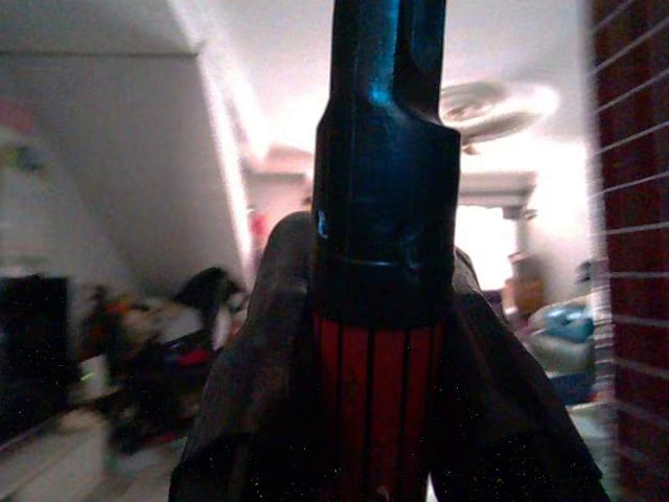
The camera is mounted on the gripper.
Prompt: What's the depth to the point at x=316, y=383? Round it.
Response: Its depth is about 6 cm.

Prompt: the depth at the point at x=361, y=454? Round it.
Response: About 6 cm.

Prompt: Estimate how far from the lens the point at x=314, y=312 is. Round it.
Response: Looks like 6 cm.

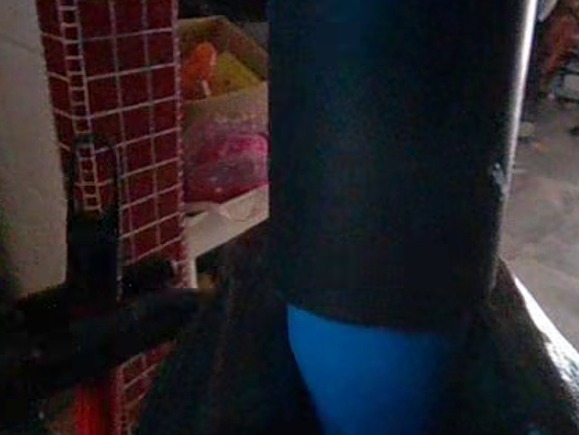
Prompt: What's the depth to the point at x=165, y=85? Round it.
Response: Its depth is about 84 cm.

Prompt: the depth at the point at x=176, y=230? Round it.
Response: About 95 cm.

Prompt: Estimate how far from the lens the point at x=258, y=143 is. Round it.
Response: Looks like 112 cm.

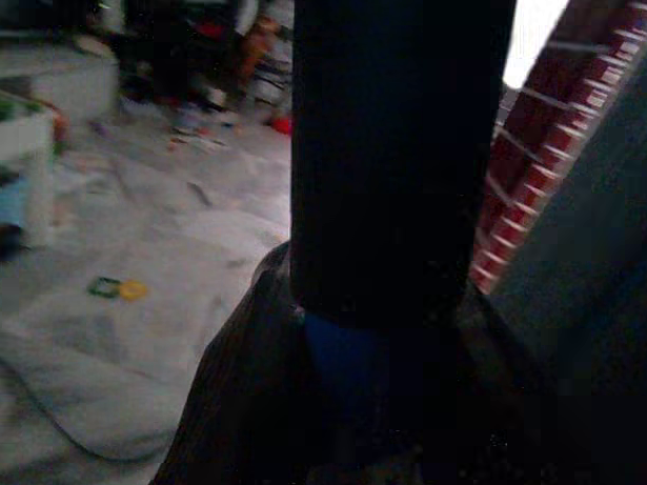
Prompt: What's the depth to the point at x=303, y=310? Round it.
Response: Its depth is about 6 cm.

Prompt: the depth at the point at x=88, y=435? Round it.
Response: About 84 cm.

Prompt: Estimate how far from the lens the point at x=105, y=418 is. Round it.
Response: Looks like 86 cm.

